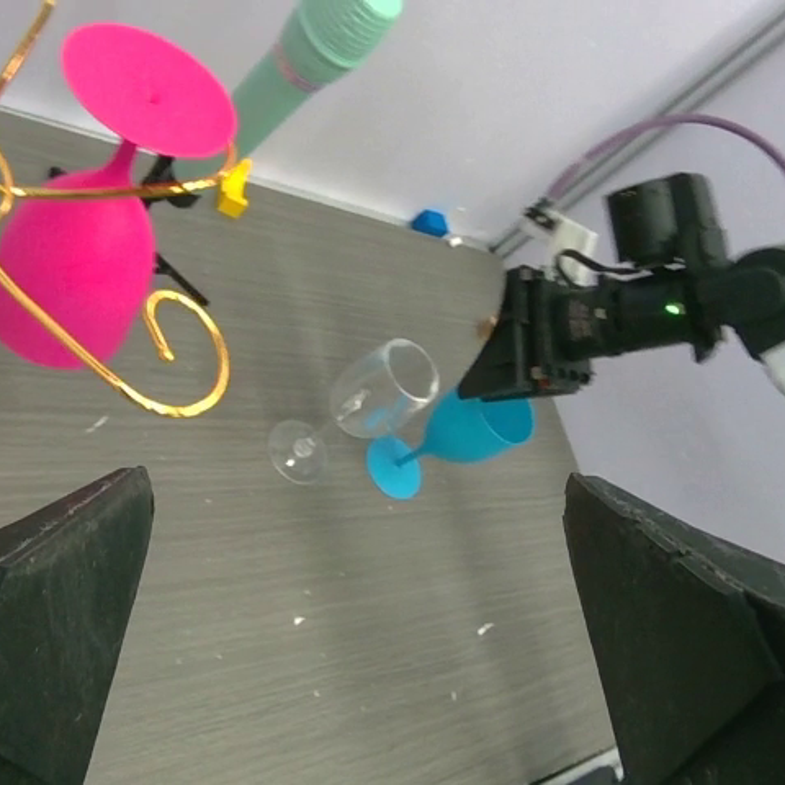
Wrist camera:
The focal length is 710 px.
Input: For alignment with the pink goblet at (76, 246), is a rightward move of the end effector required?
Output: no
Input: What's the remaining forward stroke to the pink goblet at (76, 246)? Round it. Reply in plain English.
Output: Only counting the approach direction, the pink goblet at (76, 246) is forward of the fingertip plane by 19 centimeters.
